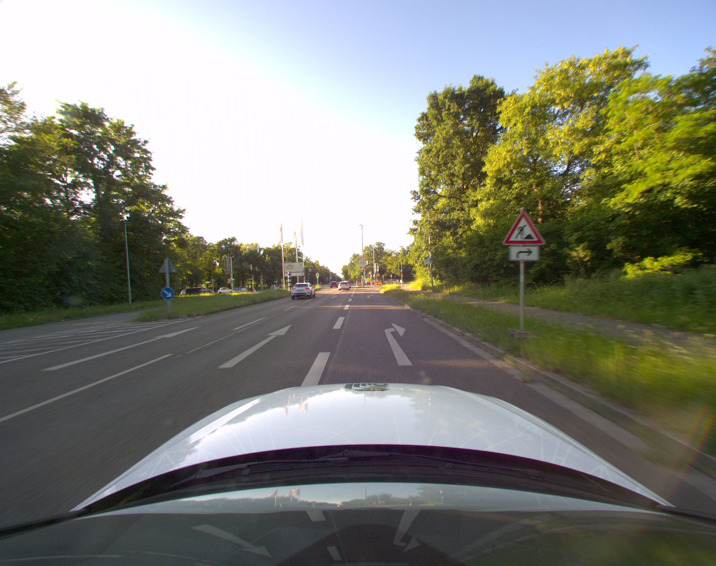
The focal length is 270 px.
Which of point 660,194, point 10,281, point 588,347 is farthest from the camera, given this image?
point 10,281

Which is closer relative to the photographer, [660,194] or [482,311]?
[482,311]

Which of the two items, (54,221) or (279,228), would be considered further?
(279,228)

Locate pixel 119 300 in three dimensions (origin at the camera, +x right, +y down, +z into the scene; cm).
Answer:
(-2523, 195, 2771)

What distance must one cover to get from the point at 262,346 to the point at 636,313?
10.1 meters

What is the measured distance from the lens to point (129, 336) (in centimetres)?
848

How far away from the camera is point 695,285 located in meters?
6.67

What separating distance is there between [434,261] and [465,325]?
18042mm

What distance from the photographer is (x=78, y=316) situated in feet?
58.6

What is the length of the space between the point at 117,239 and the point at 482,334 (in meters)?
38.3

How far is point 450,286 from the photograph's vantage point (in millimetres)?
25126

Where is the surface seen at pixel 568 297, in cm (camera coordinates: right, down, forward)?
(796, 61, 1039)

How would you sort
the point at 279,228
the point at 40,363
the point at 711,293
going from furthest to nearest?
1. the point at 279,228
2. the point at 711,293
3. the point at 40,363

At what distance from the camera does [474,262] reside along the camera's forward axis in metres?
18.2

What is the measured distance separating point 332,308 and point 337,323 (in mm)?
6148

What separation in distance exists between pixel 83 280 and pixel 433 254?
107 feet

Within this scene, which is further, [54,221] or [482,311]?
[54,221]

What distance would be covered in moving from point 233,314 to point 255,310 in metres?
1.76

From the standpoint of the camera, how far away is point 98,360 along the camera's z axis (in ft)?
18.9

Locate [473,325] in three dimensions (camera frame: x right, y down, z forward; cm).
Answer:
(292, 114, 706)

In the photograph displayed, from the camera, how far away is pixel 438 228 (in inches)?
1101

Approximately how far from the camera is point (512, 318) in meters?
6.53

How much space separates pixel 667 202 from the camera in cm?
1321
